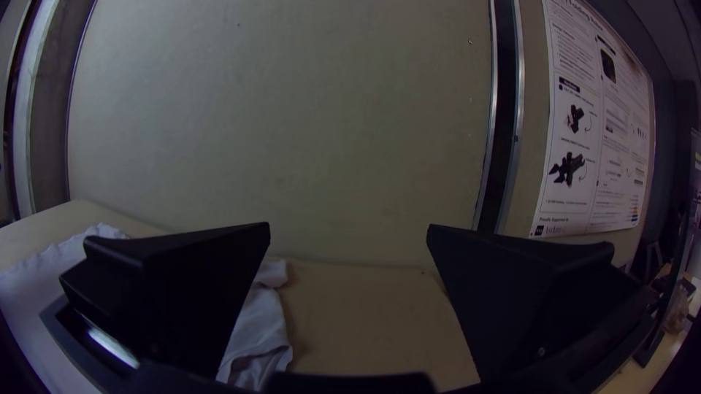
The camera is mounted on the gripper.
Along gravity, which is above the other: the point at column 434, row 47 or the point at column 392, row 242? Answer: It's the point at column 434, row 47.
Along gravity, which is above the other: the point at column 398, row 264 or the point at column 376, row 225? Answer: The point at column 376, row 225 is higher.
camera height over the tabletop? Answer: It's 30.2cm up.
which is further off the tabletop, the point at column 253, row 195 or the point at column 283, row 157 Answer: The point at column 283, row 157 is higher.
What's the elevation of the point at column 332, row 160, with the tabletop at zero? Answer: It's 24.1cm up.
